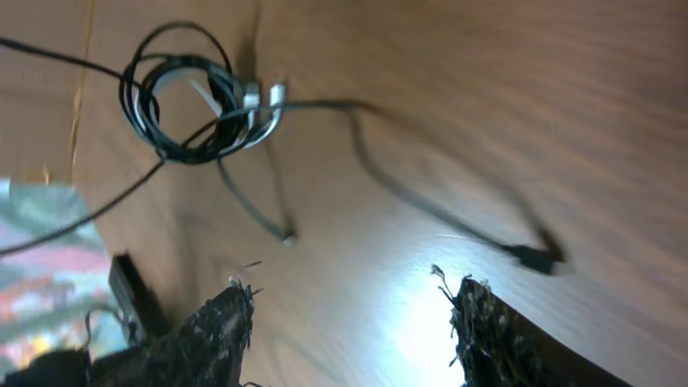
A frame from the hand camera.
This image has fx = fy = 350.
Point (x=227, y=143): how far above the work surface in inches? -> 1.1 inches
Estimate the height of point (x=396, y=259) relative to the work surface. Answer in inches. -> 0.0 inches
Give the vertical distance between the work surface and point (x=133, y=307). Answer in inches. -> 1.1 inches
